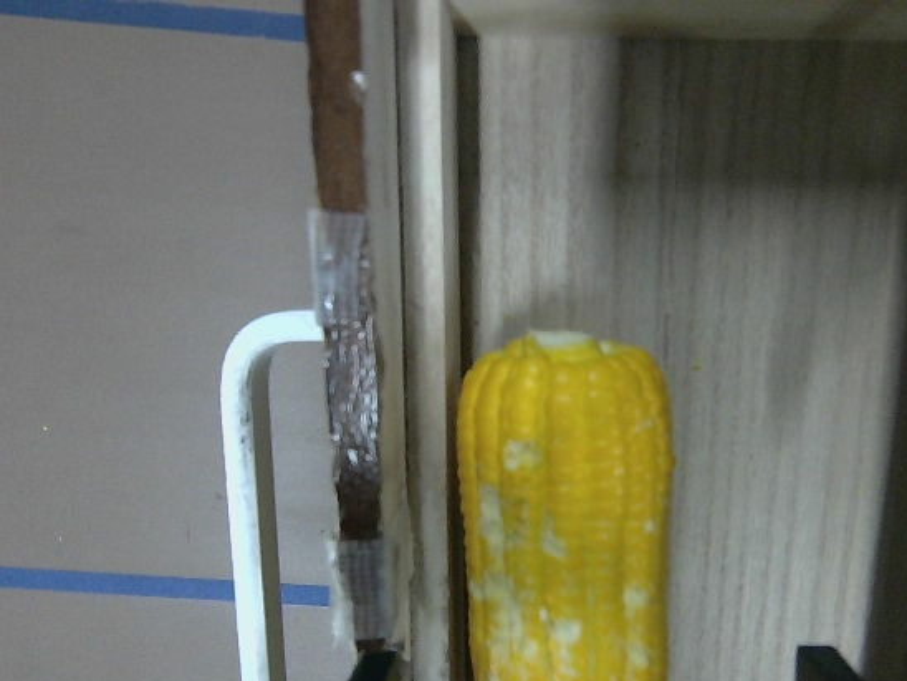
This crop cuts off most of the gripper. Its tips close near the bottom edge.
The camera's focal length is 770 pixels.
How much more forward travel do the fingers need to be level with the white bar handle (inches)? 1.0
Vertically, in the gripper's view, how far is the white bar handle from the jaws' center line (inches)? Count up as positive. +2.6
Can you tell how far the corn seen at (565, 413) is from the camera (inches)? 6.6
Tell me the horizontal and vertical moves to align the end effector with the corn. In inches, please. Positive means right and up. (-0.2, +2.1)
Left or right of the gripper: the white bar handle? left
